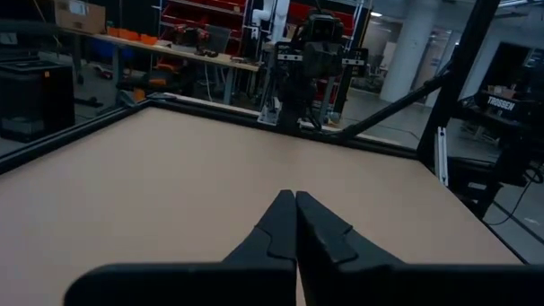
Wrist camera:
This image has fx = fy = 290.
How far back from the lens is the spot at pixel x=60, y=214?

~34 cm

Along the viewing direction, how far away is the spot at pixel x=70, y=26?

~276 cm

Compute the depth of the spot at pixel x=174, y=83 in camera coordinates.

~287 cm

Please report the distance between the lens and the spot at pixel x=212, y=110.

~83 cm

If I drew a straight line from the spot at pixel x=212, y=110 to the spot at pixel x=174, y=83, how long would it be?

~225 cm

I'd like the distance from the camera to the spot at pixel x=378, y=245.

~40 cm

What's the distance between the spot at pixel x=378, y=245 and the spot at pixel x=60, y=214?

~41 cm

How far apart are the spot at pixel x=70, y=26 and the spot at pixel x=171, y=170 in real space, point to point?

~311 cm

